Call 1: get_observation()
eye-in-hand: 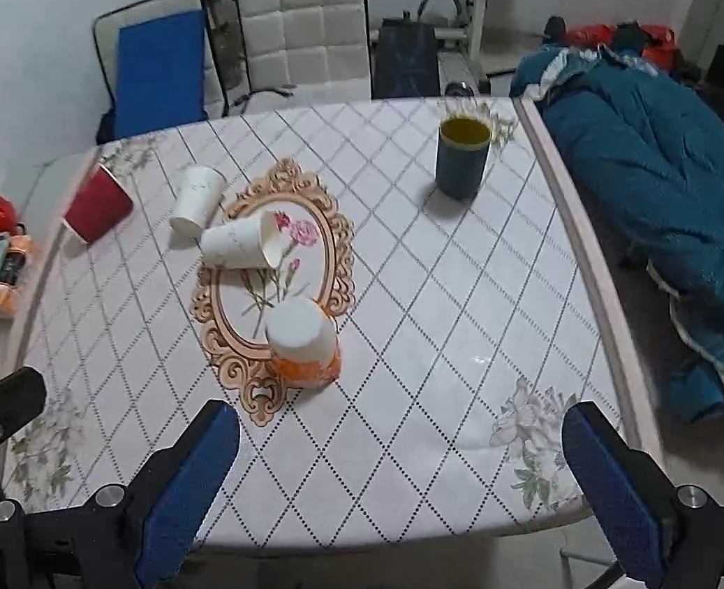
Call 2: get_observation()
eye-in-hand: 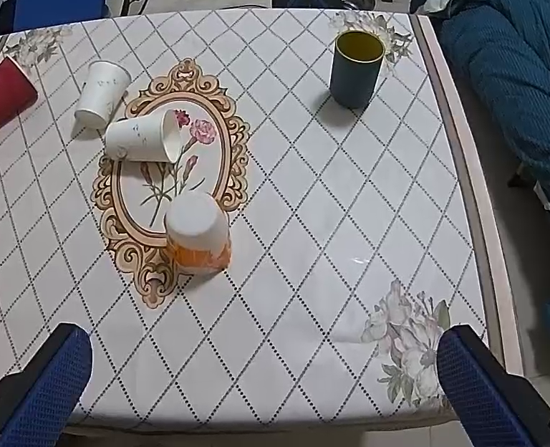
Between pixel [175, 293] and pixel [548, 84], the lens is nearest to pixel [175, 293].
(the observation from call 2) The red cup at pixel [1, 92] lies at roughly 581 mm from the camera.
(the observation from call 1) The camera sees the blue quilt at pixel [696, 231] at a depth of 901 mm.
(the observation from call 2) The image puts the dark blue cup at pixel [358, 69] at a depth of 563 mm.
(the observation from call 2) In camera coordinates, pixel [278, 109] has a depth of 638 mm.
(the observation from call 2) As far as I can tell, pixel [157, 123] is 535 mm from the camera.
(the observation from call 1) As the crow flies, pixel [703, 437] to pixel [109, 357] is 1545 mm.
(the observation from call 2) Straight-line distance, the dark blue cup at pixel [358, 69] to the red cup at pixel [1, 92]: 547 mm.
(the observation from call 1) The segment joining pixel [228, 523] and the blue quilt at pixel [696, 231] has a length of 1232 mm.
